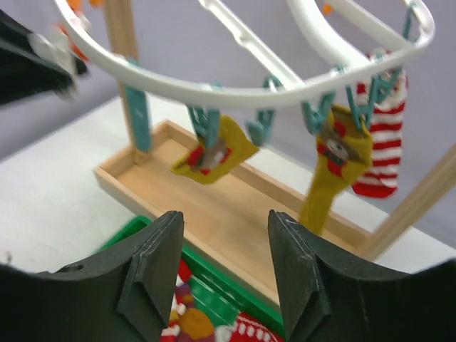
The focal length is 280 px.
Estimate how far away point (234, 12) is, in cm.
64.1
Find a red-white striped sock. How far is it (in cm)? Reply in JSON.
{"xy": [377, 183], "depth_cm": 35.8}
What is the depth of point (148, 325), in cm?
8.0
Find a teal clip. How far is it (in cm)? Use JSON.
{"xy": [137, 101], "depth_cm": 21.8}
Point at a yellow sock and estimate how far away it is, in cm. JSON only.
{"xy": [336, 154], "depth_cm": 33.5}
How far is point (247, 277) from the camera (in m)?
0.49
